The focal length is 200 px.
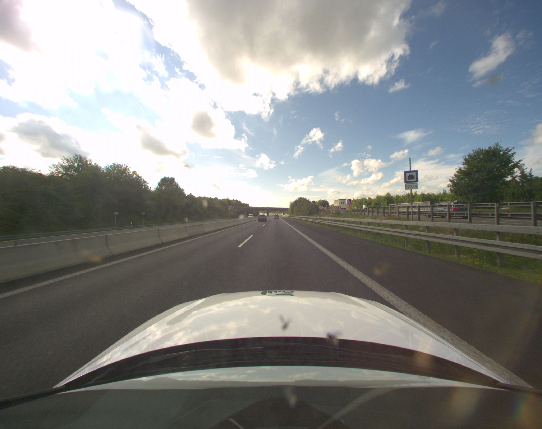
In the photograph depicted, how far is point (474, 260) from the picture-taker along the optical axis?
20.3 feet

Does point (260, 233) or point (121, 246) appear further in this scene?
point (260, 233)

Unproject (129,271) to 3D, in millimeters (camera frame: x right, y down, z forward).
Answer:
(-4094, 1606, 5709)

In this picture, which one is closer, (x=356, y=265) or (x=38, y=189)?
(x=356, y=265)

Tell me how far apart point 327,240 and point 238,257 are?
6.07 metres

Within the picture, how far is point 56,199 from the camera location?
2503 cm

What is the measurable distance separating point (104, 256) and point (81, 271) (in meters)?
2.09

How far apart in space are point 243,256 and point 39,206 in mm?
28927

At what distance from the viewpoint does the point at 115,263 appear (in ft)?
22.0

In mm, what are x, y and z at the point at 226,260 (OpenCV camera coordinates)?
(-1642, 1589, 6947)

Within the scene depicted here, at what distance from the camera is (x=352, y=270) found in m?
5.42

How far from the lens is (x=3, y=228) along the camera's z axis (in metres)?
19.5

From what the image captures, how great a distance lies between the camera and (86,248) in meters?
7.02

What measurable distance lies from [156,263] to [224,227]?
18438 millimetres

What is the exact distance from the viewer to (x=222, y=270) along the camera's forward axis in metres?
5.77

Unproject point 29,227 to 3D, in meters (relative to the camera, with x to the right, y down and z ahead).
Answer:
(-26.14, 1.51, 21.60)

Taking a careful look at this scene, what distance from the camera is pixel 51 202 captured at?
23.5 meters

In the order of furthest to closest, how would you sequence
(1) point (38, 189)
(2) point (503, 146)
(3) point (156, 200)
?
(3) point (156, 200) > (2) point (503, 146) > (1) point (38, 189)

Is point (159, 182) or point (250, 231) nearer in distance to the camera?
point (250, 231)

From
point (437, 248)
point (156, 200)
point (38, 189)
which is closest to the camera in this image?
point (437, 248)

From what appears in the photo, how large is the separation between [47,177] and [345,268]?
40.4 metres

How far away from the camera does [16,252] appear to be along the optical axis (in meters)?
5.17

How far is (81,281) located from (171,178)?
5337cm
